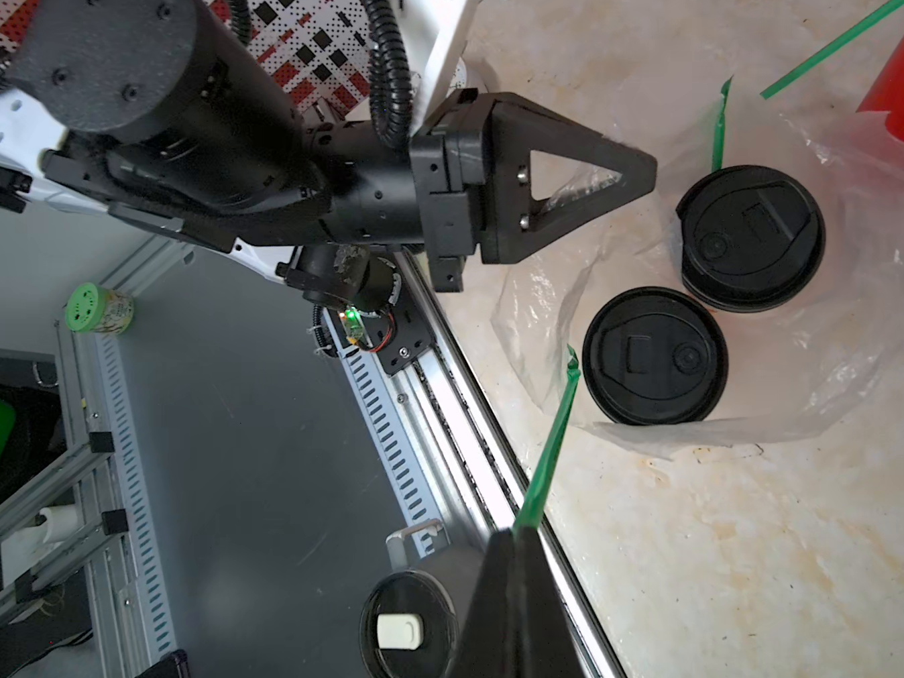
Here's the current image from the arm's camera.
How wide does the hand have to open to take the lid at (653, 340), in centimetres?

8.6 centimetres

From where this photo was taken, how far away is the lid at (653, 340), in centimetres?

28.2 centimetres

